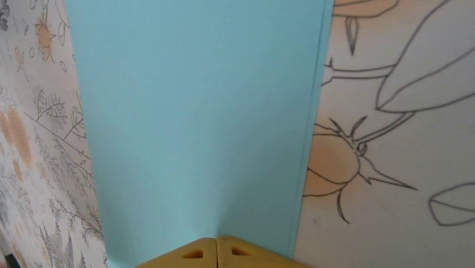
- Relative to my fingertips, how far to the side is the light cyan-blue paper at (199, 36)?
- left 5 mm
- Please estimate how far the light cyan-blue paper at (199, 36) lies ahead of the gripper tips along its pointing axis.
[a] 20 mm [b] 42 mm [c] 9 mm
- c
